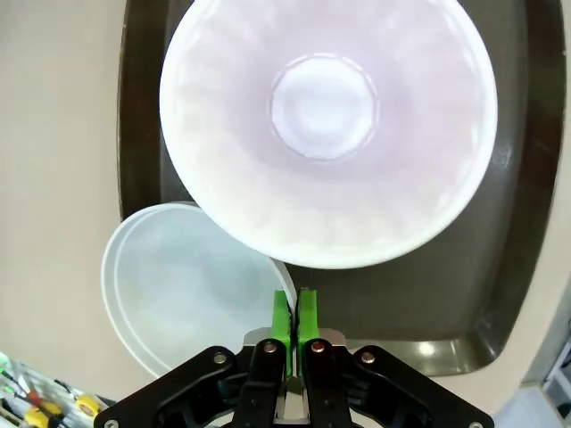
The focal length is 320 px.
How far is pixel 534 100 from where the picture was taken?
16.8 cm

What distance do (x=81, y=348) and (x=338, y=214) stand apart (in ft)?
1.04

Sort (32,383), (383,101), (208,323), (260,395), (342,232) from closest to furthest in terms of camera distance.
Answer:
(260,395), (342,232), (383,101), (208,323), (32,383)

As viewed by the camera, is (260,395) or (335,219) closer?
(260,395)

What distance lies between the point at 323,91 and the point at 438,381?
25.9 cm

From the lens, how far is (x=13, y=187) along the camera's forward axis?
0.736 feet

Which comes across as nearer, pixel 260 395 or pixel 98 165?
pixel 260 395

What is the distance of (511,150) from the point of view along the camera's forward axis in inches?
7.23

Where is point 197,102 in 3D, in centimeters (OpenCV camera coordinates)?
(-2.9, -3.7, 9.3)

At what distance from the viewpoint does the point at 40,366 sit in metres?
0.30

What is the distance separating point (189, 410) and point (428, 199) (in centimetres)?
10.0

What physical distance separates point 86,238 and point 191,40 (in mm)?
216

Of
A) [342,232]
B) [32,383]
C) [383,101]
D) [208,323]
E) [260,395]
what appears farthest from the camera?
[32,383]

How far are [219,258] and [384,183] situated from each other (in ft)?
0.33

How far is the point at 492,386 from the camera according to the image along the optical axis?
250 millimetres

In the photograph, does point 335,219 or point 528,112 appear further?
point 528,112

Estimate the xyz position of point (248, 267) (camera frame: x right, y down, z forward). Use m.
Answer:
(-0.023, 0.026, 0.178)

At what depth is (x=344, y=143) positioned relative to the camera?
179mm

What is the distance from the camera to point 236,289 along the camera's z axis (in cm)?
18.4

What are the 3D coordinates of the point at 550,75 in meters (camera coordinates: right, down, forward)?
(0.176, -0.099, 0.152)

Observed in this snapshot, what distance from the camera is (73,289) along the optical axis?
0.820 feet

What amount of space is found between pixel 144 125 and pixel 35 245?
179 millimetres

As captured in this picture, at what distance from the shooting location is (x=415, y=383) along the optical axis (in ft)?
0.27
